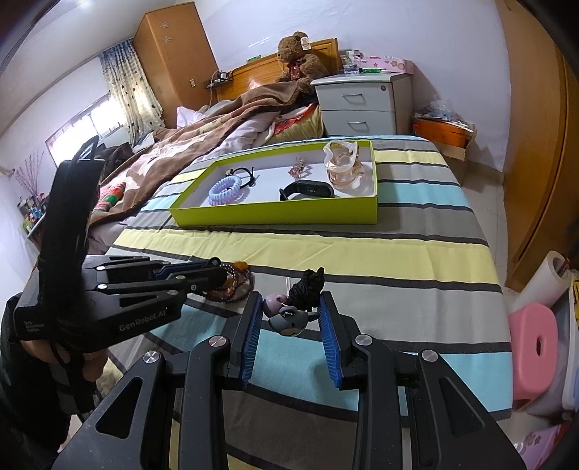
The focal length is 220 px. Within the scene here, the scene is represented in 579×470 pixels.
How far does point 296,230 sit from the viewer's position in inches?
9.27

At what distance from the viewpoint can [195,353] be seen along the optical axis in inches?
2.73

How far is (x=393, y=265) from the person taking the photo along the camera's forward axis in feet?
0.56

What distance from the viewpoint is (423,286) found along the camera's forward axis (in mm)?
149

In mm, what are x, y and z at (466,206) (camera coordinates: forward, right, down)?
(189, 201, -40)

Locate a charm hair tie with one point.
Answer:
(290, 318)

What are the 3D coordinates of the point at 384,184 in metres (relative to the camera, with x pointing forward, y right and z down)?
(0.254, 0.120, -0.073)

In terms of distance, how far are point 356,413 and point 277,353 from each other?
7.1 centimetres

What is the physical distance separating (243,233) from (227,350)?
188 mm

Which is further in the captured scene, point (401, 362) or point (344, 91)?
point (344, 91)

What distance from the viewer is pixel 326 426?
100 mm

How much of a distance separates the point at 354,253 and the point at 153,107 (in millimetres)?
2985

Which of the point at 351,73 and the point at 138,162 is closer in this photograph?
the point at 351,73

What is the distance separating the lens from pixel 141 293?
0.12 meters

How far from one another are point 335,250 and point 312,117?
3.371ft

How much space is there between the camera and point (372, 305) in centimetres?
15.3

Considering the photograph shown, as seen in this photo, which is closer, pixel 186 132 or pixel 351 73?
pixel 351 73

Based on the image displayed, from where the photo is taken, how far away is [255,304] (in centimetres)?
10.7
